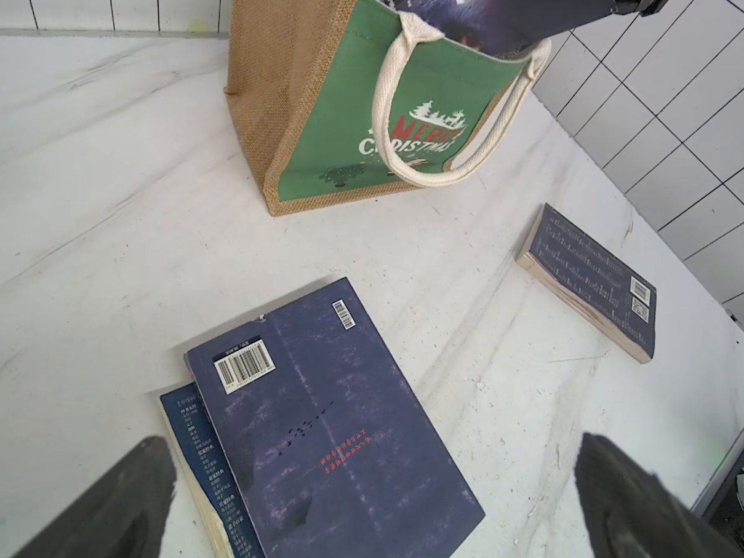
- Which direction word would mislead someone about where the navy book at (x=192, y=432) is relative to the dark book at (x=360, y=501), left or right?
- Right.
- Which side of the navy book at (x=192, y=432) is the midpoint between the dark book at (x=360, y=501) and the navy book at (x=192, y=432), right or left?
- Right.
